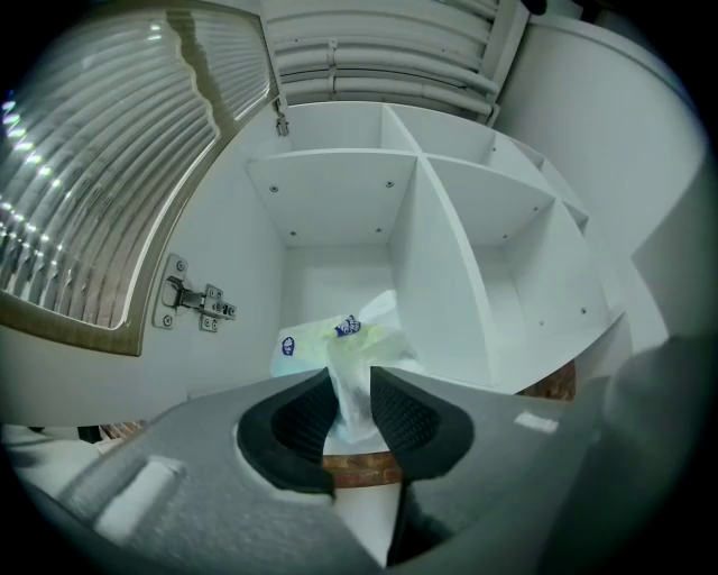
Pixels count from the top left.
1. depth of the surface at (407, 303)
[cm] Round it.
32 cm.
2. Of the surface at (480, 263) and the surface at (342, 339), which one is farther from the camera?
The surface at (480, 263).
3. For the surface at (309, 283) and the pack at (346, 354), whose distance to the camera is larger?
The surface at (309, 283).
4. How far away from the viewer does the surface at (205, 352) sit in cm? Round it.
13 cm.
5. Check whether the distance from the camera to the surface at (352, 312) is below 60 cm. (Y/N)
Y.
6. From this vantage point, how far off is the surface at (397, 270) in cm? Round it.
37 cm.
